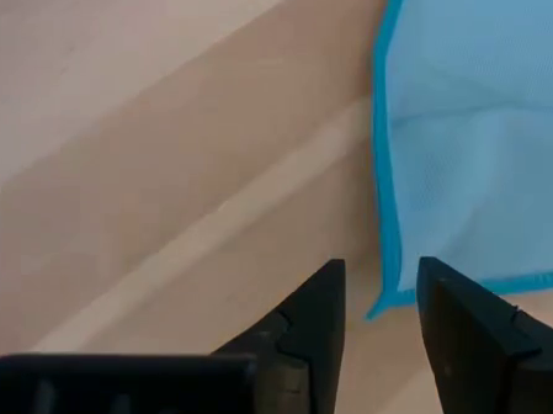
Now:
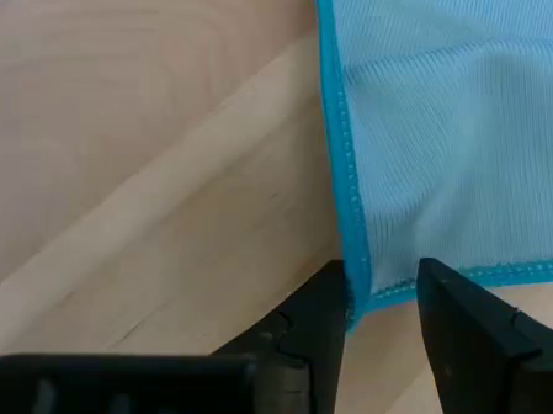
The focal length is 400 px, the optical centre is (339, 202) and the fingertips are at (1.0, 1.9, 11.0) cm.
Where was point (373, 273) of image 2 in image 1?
[401, 274]
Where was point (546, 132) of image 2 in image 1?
[542, 174]
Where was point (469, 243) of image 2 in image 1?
[480, 256]
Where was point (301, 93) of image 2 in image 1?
[355, 139]
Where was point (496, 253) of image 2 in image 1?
[502, 265]
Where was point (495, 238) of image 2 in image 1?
[502, 252]
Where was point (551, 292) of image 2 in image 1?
out of view
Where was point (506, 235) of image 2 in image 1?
[511, 251]
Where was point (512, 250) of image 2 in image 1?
[515, 263]
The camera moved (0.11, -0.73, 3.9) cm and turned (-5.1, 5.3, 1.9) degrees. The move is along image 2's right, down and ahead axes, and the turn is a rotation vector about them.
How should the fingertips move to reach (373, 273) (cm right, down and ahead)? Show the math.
In image 1: (401, 274)
Lens distortion: small
Without the rotation = (401, 274) rotated by (5.1, -5.3, -1.9) degrees = (365, 236)
Disparity in y = 236 - 273 = -37 px
Pixels from centre = 236 - 202 = 34 px
Depth = (focal length × move down - pixels from centre × move ahead) / disparity = (400 × (-0.73) - 34 × 3.9) / (-37) = (-292 - 132.6) / (-37) = -424.6 / (-37) = 11.5 cm
Right of the camera = (x - centre x) × depth / focal length = (373 - 339) × 11.5 / 400 = 1.0 cm
Down from the camera = (y - centre y) × depth / focal length = (273 - 202) × 11.5 / 400 = 2.0 cm
From the fingertips = (right, down, depth) - fingertips = (1.0, 2.0, 11.5) - (1.0, 1.9, 11.0) = (0.0, 0.1, 0.5) cm
Between the fingers? yes
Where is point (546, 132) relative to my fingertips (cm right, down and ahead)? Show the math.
In image 1: (542, 174)
Lens distortion: small
Without the rotation = (542, 174) rotated by (5.1, -5.3, -1.9) degrees = (498, 134)
Disparity in x = 498 - 546 = -48 px
Pixels from centre = 498 - 339 = 159 px
Depth = (focal length × move right - pixels from centre × move ahead) / disparity = (400 × 0.11 - 159 × 3.9) / (-48) = (44 - 620.1) / (-48) = -576.1 / (-48) = 12.0 cm
Right of the camera = (x - centre x) × depth / focal length = (546 - 339) × 12.0 / 400 = 6.2 cm
Down from the camera = (y - centre y) × depth / focal length = (132 - 202) × 12.0 / 400 = -2.1 cm
From the fingertips = (right, down, depth) - fingertips = (6.2, -2.1, 12.0) - (1.0, 1.9, 11.0) = (5.2, -4.0, 1.0) cm
Between the fingers? no
